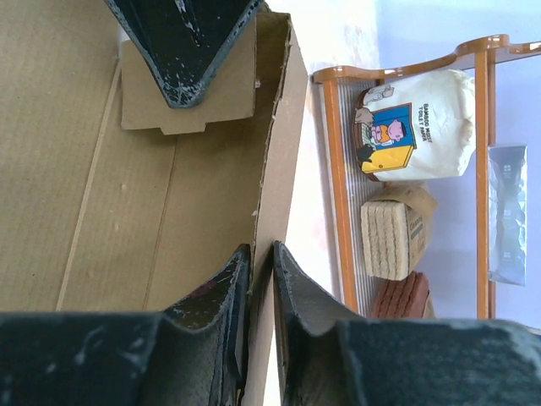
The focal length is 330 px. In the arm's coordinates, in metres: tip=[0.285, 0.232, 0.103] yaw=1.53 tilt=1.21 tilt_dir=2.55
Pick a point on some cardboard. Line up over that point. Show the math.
Cardboard: pixel (121, 219)
Going straight down, the gripper lands at: (143, 242)
Offset right in the picture ≈ -0.016 m
Offset up in the picture ≈ 0.013 m
Picture right, in the arm's axes = (cos(yaw), sin(yaw)) = (cos(1.53), sin(1.53)) = (0.041, 0.999)
Picture up, in the arm's axes = (-sin(yaw), cos(yaw)) = (-0.999, 0.041)
Move = offset right * picture right + offset up * picture up = -0.016 * (0.041, 0.999) + 0.013 * (-0.999, 0.041) = (-0.014, -0.015) m
New position = tip + move = (0.285, 0.232) + (-0.014, -0.015) = (0.271, 0.217) m
Distance to move = sqrt((-0.014)^2 + (-0.015)^2) = 0.021 m
Lined up before the move (within 0.02 m)? 0.021 >= 0.02, so no
